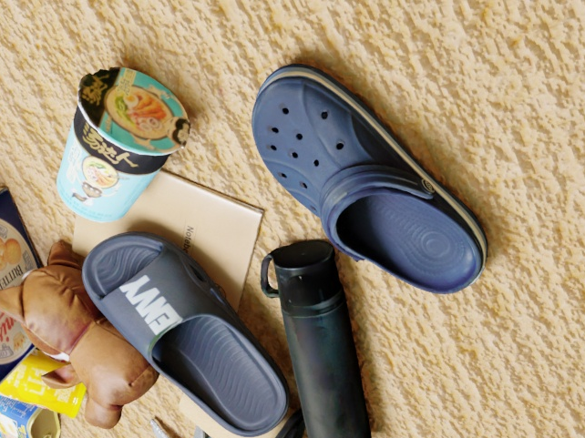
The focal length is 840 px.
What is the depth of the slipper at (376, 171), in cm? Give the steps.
Edge pixels: (262, 84), (464, 288)
Actual size parallel to the image plane ≈ 24.8 cm
Size in the image = √((464 − 262)² + (288 − 84)²) = 287 px
Depth = focal length × actual size / size in the image = 840 × 24.8 / 287 = 72.6 cm
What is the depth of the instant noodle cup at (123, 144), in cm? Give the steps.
Edge pixels: (118, 67), (118, 220)
Actual size parallel to the image plane ≈ 14.6 cm
Size in the image = 220 − 67 = 153 px
Depth = focal length × actual size / size in the image = 840 × 14.6 / 153 = 80.2 cm
